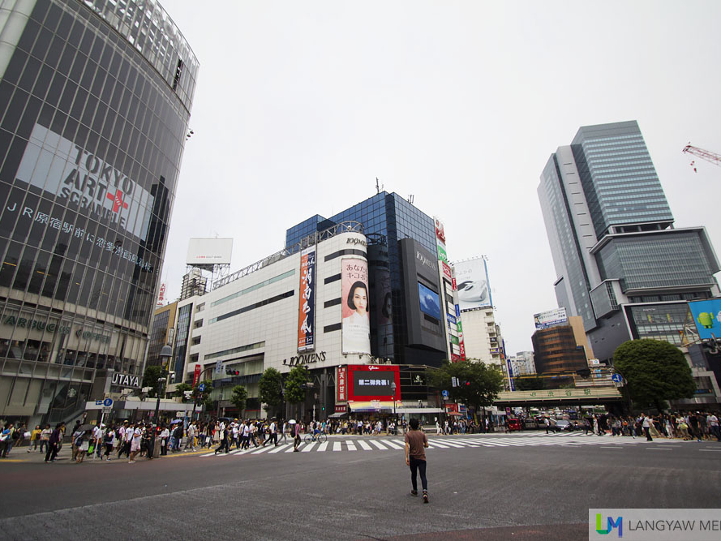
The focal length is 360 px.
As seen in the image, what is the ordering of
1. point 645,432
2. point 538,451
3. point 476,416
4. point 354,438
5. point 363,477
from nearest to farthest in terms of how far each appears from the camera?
point 363,477 → point 538,451 → point 645,432 → point 354,438 → point 476,416

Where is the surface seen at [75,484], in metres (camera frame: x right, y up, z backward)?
(-7.76, -5.82, -9.53)

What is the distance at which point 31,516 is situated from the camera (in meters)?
6.00

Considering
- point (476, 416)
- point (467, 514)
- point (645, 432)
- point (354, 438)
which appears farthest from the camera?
point (476, 416)

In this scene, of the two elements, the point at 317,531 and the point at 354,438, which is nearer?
the point at 317,531

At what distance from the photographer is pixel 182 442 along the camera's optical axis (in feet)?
91.3

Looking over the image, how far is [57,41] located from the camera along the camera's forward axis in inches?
1217

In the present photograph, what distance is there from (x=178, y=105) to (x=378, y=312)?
42.3 metres

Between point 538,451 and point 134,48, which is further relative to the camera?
point 134,48

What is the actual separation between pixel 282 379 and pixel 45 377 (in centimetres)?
3415

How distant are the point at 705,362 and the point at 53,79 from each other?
94.7 meters

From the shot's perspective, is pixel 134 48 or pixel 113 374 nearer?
pixel 113 374

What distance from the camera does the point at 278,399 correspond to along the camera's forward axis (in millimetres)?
53691

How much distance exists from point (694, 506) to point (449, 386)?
153 feet

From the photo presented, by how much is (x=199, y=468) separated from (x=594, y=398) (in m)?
64.2

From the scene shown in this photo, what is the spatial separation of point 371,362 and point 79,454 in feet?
137

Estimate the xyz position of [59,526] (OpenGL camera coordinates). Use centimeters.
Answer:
(-463, -394, -539)

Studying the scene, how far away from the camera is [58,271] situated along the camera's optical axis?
96.6ft

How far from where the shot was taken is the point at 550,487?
8.71m

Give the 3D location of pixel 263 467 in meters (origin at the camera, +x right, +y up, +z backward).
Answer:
(-3.60, -7.32, -13.32)

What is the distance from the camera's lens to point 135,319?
36.9 metres

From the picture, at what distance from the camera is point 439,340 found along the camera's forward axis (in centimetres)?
6654

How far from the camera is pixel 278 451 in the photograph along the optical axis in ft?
71.4
